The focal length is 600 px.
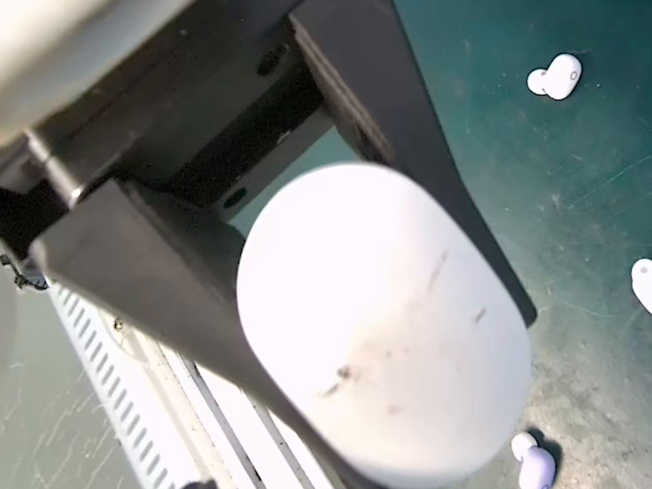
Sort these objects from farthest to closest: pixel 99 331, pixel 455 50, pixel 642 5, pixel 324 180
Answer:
pixel 99 331 > pixel 455 50 > pixel 642 5 > pixel 324 180

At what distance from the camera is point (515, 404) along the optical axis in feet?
0.34

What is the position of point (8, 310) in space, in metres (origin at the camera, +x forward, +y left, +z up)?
(0.594, 0.266, -0.048)

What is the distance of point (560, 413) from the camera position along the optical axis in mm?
286

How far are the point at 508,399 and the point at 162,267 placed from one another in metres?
0.07

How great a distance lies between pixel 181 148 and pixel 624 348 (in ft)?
0.75

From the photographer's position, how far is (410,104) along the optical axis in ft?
0.36

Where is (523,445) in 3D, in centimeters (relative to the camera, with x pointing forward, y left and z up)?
(29.3, -9.9, -9.2)

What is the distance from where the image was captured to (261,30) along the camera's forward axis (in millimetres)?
114

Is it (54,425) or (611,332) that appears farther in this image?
(54,425)

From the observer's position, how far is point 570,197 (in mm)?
283

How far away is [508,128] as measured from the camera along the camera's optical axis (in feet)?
1.00

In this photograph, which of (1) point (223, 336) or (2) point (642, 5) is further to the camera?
(2) point (642, 5)

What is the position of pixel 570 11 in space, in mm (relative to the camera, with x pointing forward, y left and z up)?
(284, -128, 114)

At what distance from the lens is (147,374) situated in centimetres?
47.6

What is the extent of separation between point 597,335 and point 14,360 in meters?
0.50

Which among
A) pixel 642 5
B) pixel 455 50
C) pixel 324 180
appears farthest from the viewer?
pixel 455 50

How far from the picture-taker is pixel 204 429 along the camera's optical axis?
442 millimetres

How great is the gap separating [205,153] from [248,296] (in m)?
0.04

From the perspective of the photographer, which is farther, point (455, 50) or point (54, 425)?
point (54, 425)

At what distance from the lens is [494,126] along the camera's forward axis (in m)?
0.31

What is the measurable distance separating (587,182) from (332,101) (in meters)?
0.20

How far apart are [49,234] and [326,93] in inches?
2.18
